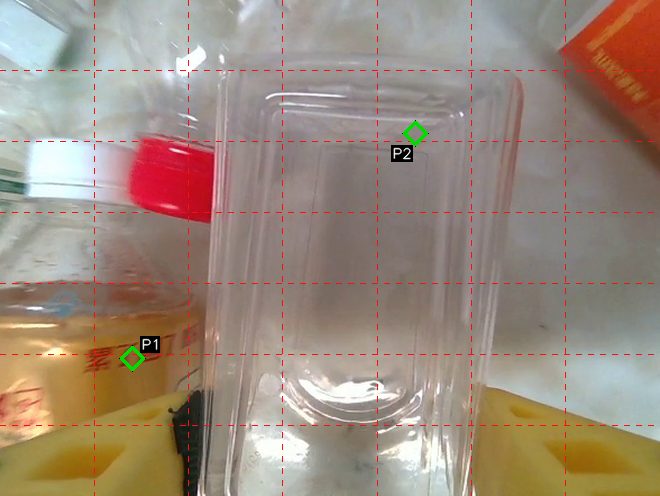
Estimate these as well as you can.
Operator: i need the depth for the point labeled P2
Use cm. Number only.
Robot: 15
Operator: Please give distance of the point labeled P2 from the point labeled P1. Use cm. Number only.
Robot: 11
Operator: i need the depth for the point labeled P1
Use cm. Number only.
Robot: 11
